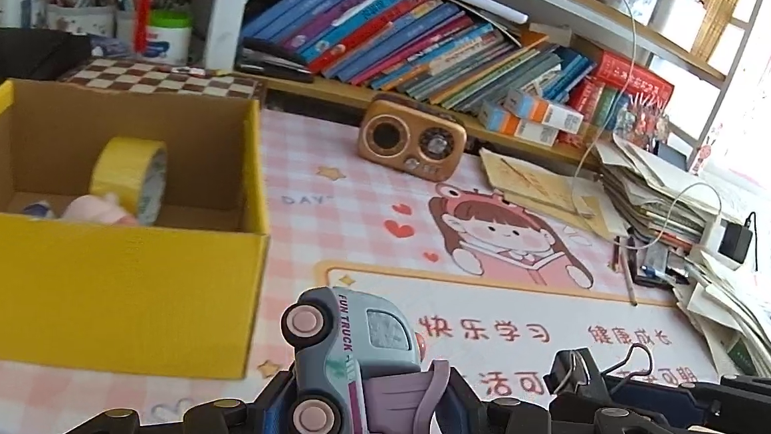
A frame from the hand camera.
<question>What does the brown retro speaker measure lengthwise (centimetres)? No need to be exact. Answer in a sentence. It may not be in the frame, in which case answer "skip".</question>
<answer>A ruler laid along the brown retro speaker would read about 14 cm.</answer>
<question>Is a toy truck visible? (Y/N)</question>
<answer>Y.</answer>
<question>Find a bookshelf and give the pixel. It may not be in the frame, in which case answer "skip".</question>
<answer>(436, 42)</answer>
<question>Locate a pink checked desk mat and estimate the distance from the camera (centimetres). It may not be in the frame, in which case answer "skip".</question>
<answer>(502, 228), 61 cm</answer>
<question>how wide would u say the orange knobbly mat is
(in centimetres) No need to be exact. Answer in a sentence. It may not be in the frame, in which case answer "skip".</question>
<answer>skip</answer>
